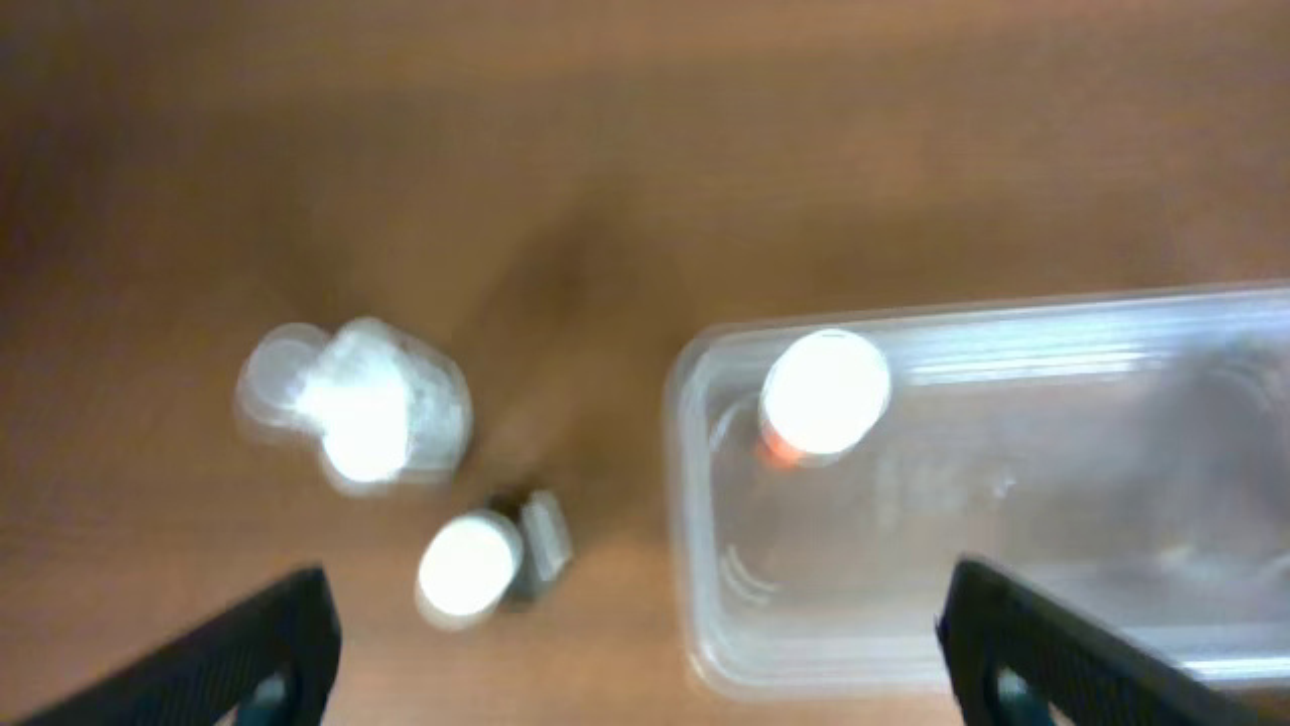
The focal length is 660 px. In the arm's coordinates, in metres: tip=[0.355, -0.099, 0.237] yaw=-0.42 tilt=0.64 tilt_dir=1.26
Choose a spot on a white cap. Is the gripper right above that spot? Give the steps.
White cap: pixel (827, 392)
Spot straight below the gripper: (682, 517)
Gap right in the picture ≈ 0.050 m
Gap up in the picture ≈ 0.045 m
Picture right, in the arm's axes = (cos(yaw), sin(yaw)) = (cos(-0.42), sin(-0.42)) = (0.913, -0.408)
Picture up, in the arm's axes = (-sin(yaw), cos(yaw)) = (0.408, 0.913)
Move = gap right × picture right + gap up × picture up = 0.050 × (0.913, -0.408) + 0.045 × (0.408, 0.913) = (0.064, 0.021) m
Goal = tip + move = (0.355, -0.099) + (0.064, 0.021) = (0.419, -0.078) m
Length of the move = √(0.064² + 0.021²) = 0.067 m
Lined up (within 0.02 m)? 0.067 ≥ 0.02, so no
